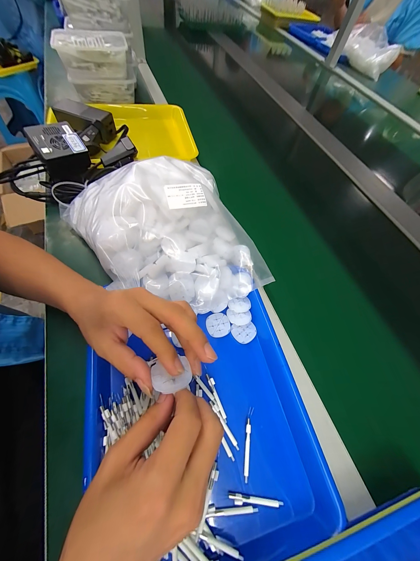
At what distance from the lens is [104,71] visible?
534mm

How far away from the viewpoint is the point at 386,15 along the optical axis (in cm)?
118.2

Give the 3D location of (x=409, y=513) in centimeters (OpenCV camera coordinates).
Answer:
(20.4, 23.8, 21.3)

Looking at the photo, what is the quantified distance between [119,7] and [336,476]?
1042 millimetres

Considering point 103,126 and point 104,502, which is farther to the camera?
point 103,126

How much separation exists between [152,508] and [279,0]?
225.3cm

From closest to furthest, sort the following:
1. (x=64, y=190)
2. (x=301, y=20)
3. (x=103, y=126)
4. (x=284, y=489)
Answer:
(x=284, y=489), (x=64, y=190), (x=103, y=126), (x=301, y=20)

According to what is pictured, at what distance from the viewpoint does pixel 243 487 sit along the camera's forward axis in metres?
0.229

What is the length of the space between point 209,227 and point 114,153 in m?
0.268

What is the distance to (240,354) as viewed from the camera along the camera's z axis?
0.302 metres

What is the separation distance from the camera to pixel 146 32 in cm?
116.4

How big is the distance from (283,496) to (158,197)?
0.399 metres

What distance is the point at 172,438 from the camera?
139 millimetres

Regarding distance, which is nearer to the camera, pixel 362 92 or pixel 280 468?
pixel 280 468

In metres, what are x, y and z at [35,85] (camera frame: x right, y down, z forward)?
(-1.011, -1.132, 1.210)

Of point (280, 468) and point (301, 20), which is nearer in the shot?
point (280, 468)

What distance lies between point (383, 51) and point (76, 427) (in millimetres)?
1670

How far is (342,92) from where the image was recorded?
138.7 cm

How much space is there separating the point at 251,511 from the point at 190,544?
0.221ft

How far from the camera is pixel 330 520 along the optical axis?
0.213 m

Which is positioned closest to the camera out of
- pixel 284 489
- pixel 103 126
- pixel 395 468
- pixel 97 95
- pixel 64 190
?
pixel 284 489

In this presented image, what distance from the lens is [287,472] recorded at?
0.244 m

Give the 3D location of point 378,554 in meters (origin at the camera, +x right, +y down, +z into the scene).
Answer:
(0.176, 0.285, 0.217)
